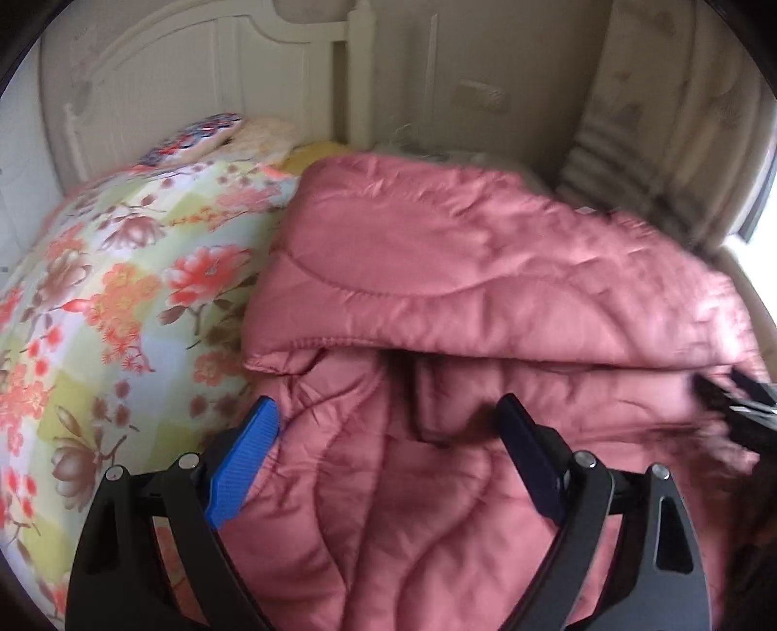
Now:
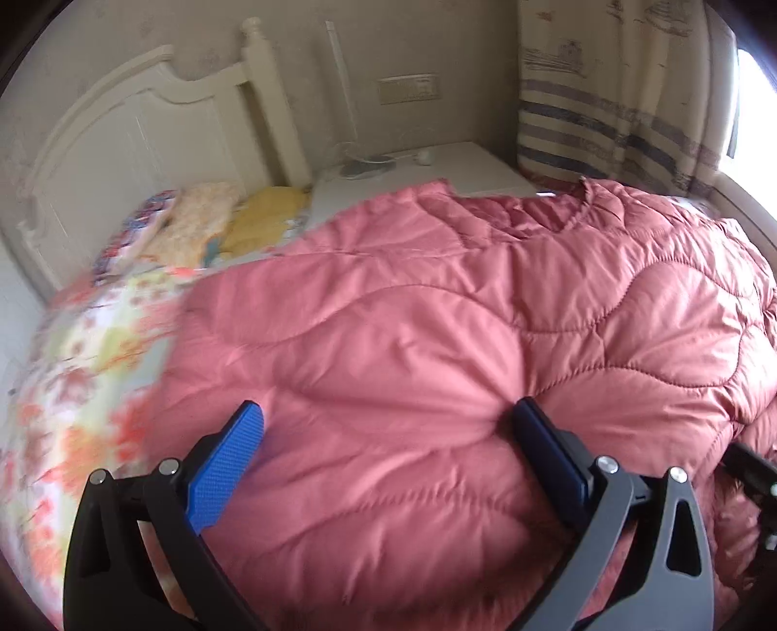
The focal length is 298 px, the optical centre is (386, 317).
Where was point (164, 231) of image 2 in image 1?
[223, 147]
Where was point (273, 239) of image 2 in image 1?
hidden
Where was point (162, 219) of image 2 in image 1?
[224, 136]
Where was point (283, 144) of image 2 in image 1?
[355, 108]
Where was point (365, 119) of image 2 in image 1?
[435, 111]
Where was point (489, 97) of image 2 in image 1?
[547, 127]
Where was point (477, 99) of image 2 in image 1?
[536, 126]
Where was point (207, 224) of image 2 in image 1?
[267, 154]
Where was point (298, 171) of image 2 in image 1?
[360, 136]
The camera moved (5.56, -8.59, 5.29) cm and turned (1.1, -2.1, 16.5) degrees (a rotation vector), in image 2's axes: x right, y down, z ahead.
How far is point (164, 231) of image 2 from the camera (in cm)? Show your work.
Match in image 1: (223, 147)
Lens distortion: too large to triangulate
Depth ≈ 62.4 cm
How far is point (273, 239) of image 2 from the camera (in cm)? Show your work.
Match in image 1: hidden, so can't triangulate
Depth ≈ 65.7 cm
